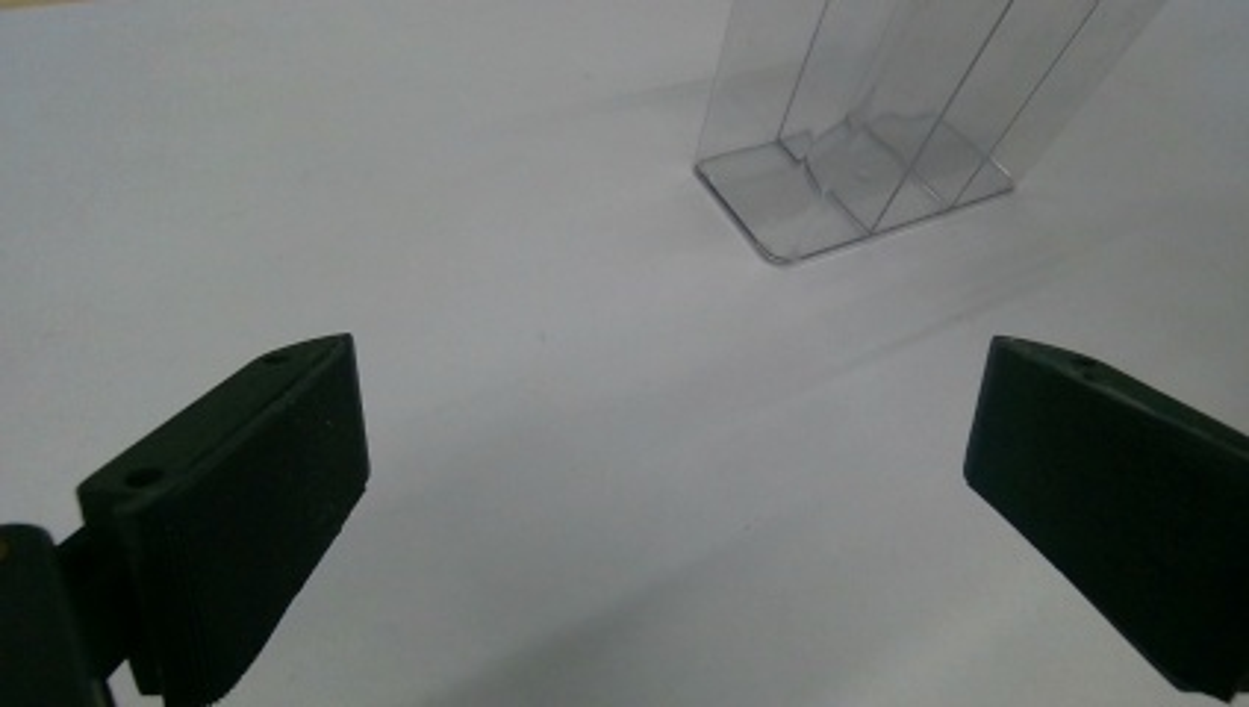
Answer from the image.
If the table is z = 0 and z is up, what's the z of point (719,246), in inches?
0.0 inches
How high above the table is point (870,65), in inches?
2.8 inches
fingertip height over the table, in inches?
2.6 inches
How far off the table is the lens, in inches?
6.1 inches
